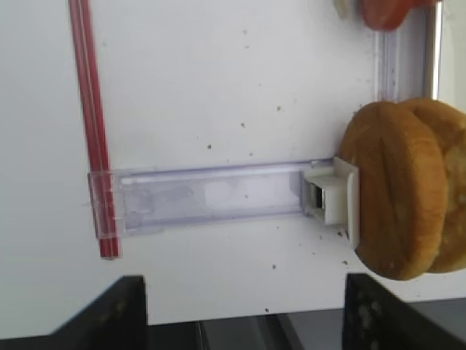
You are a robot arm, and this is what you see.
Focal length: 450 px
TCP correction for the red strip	8.3 centimeters left; 6.0 centimeters up.
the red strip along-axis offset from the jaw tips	15.4 centimeters.
